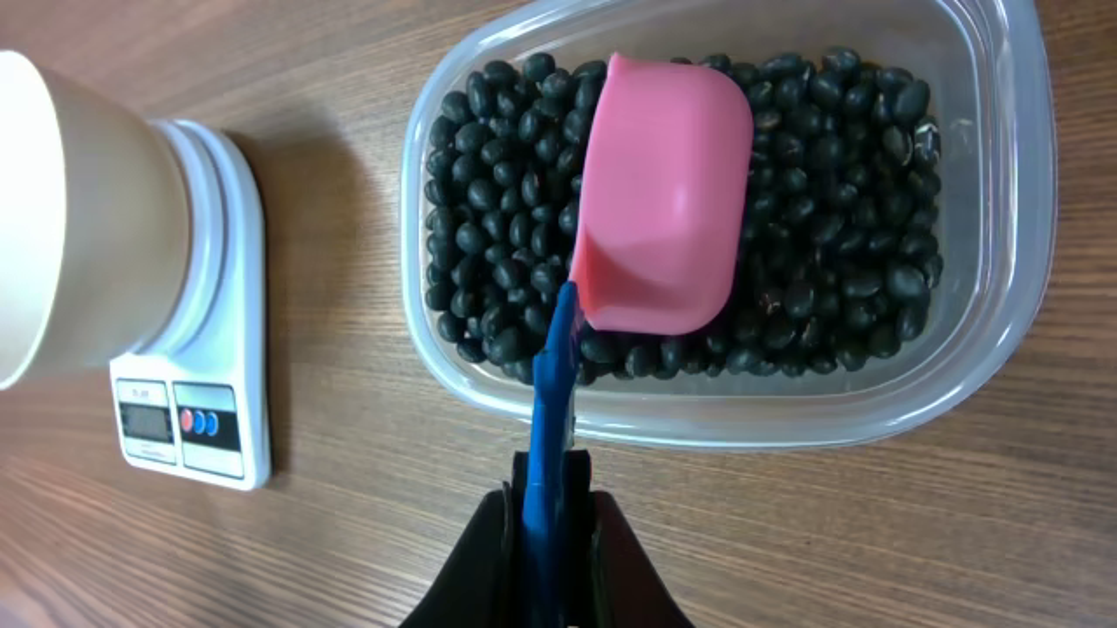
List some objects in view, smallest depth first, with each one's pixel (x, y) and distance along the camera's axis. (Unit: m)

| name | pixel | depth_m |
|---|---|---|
| clear plastic container | [983, 63] | 0.112 |
| black bean | [927, 136] | 0.142 |
| black bean | [911, 102] | 0.144 |
| black bean | [904, 281] | 0.144 |
| black bean | [884, 342] | 0.145 |
| black bean | [852, 356] | 0.146 |
| black bean | [541, 236] | 0.162 |
| black bean | [559, 84] | 0.163 |
| black bean | [597, 348] | 0.163 |
| black bean | [536, 67] | 0.165 |
| black bean | [508, 274] | 0.165 |
| black bean | [470, 138] | 0.169 |
| black bean | [472, 349] | 0.171 |
| black bean | [454, 105] | 0.173 |
| black bean | [442, 133] | 0.174 |
| white cup | [95, 217] | 0.248 |
| white kitchen scale | [191, 402] | 0.335 |

